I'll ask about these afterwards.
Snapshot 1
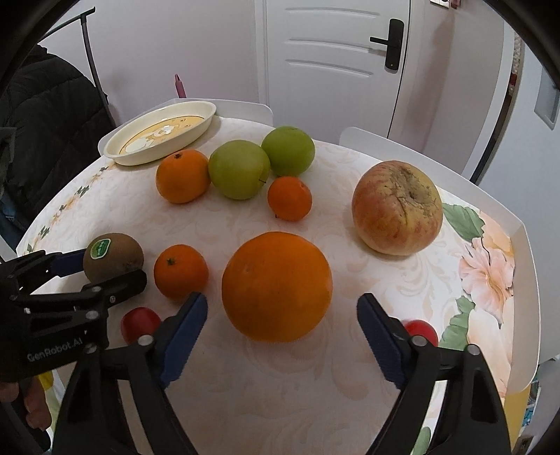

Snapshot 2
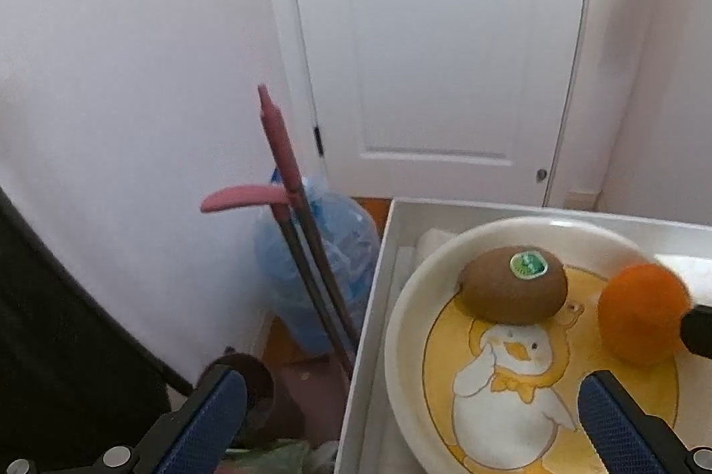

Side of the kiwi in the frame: right.
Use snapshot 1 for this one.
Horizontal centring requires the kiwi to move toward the right.
